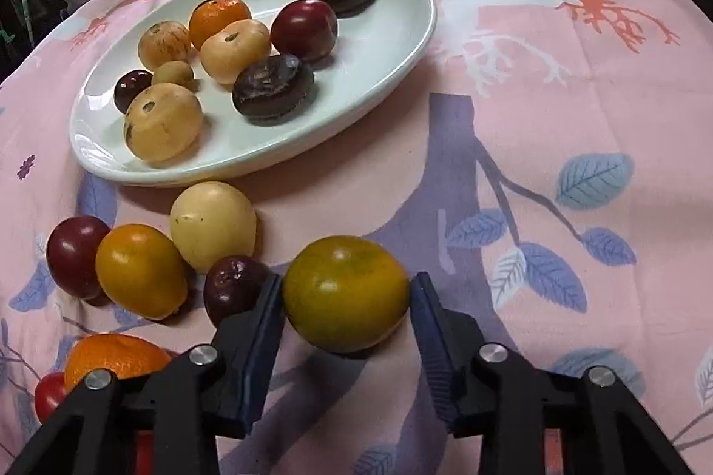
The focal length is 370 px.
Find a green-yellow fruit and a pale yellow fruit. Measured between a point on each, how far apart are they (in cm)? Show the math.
Green-yellow fruit: at (346, 301), depth ≈ 10.5 cm
Pale yellow fruit: at (213, 225), depth ≈ 13.1 cm
Gap in the image plane ≈ 5.3 cm
Depth gap = 13.1 - 10.5 = 2.6 cm
Total distance = √(gap in the image plane² + depth gap²) = √(5.3² + 2.6²) = 5.9 cm
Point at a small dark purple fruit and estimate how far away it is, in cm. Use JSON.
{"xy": [234, 289], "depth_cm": 12.2}
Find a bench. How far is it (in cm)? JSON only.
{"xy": [628, 133], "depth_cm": 15.2}
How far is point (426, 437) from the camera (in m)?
0.100
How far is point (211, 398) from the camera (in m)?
0.067
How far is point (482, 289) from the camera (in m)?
0.130
